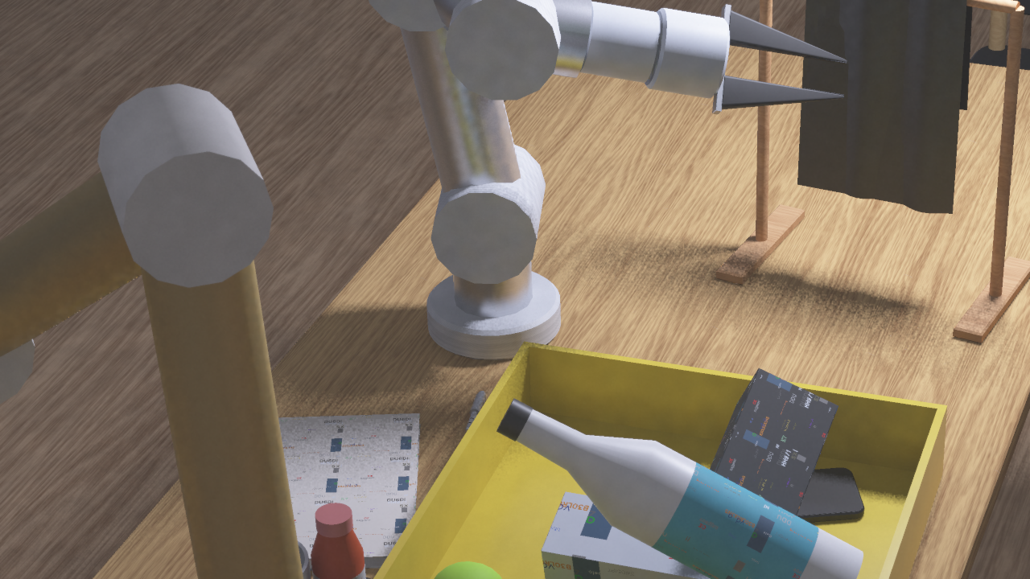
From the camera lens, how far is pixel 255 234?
53.66 inches

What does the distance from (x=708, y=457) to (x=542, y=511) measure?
0.562ft

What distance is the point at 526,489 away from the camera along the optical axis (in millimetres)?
2175

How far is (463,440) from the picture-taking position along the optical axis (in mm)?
2119

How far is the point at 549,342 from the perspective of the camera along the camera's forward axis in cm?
238.9

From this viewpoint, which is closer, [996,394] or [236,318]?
[236,318]

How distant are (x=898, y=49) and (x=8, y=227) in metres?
2.602

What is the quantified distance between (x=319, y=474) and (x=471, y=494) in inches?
5.82

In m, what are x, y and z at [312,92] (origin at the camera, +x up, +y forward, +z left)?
(0.415, 5.031, 0.426)

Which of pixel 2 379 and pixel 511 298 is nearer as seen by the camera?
pixel 2 379

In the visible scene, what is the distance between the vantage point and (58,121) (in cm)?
495.3

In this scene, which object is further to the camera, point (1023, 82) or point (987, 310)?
point (1023, 82)

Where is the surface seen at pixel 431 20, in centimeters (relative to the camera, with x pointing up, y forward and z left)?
(24.7, 219.7, 7.6)

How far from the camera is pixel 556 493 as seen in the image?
7.112 feet

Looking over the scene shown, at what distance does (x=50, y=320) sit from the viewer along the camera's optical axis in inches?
60.21

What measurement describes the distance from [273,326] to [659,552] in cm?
232.2

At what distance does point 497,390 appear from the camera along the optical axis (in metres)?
2.186

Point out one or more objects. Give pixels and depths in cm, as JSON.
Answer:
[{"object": "bottle", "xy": [684, 506], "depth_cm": 186.1}, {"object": "box", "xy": [774, 440], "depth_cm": 199.3}]
